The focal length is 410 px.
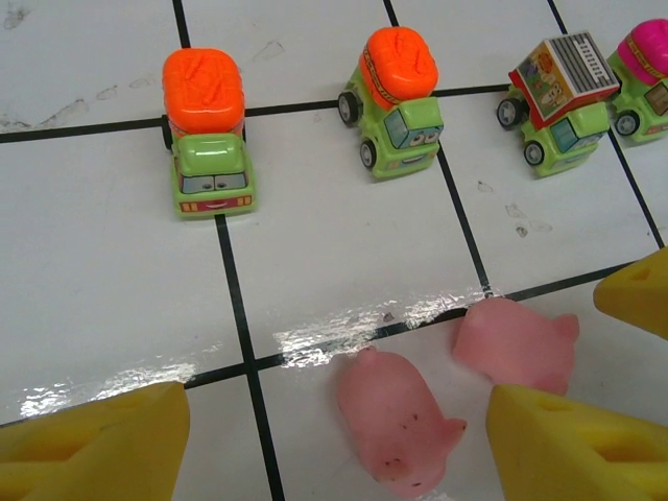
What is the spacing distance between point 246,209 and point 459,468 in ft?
0.403

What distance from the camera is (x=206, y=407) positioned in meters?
0.138

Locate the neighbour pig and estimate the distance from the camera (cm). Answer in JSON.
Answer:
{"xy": [402, 433], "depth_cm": 12.4}

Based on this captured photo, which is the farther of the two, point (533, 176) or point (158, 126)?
point (533, 176)

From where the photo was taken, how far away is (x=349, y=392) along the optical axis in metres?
0.130

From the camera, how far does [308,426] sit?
143 mm

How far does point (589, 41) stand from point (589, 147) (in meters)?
0.044

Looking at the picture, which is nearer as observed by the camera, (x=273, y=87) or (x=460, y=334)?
(x=460, y=334)

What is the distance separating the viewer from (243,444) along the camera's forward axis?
0.137 meters

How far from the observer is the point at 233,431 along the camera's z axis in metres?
0.137

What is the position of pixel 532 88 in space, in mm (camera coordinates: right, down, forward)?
(87, -72, 178)

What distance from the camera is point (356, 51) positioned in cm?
19.2

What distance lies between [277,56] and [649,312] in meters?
0.172

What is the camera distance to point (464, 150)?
0.189m

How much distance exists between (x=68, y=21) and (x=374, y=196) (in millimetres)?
143

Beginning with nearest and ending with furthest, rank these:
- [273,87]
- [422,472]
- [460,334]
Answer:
[422,472], [460,334], [273,87]

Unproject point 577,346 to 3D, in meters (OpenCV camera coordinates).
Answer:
(0.104, 0.039, 0.173)

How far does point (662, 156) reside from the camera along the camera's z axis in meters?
0.214
